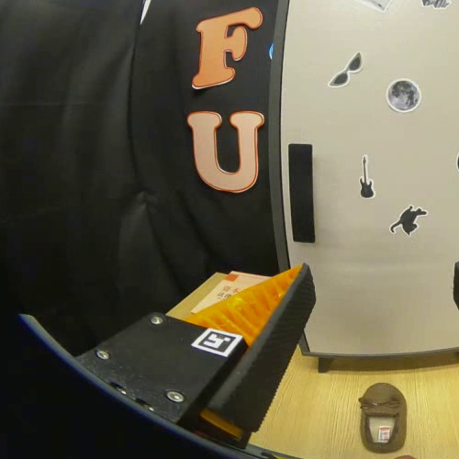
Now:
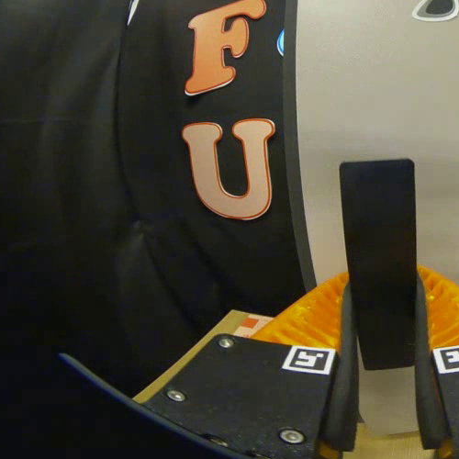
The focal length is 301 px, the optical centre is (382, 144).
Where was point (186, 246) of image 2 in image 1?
[183, 213]
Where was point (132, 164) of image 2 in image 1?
[141, 143]
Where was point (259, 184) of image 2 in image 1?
[248, 163]
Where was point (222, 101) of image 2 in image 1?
[222, 95]
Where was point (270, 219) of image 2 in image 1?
[255, 192]
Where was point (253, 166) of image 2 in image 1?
[245, 149]
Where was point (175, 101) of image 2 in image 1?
[183, 92]
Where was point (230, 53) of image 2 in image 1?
[231, 56]
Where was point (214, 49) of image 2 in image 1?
[217, 51]
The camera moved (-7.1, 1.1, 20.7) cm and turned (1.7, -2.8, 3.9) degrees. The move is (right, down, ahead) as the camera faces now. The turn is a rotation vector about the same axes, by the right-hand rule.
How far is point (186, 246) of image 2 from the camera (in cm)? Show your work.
Match in image 1: (183, 213)
Lens distortion: too large to triangulate
Estimated depth ≈ 74.6 cm
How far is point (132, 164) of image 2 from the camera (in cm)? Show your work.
Match in image 1: (141, 143)
Lens distortion: too large to triangulate
Estimated depth ≈ 73.9 cm
